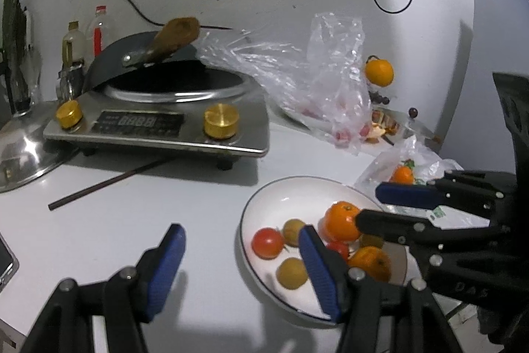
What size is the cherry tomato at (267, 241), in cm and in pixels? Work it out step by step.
True span ≈ 2.8 cm
Opposite edges: (257, 255), (277, 230)
Span in the image = √((277 − 257)² + (255 − 230)²) = 32 px
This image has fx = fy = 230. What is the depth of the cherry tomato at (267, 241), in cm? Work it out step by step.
Distance from the camera = focal length × true span / span in the image = 230 × 2.8 / 32 = 20.1 cm
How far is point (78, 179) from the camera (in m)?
0.26
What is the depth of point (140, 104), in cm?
28.1
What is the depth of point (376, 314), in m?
0.05
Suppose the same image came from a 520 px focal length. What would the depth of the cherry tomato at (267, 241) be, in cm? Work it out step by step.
Distance from the camera = focal length × true span / span in the image = 520 × 2.8 / 32 = 45.5 cm
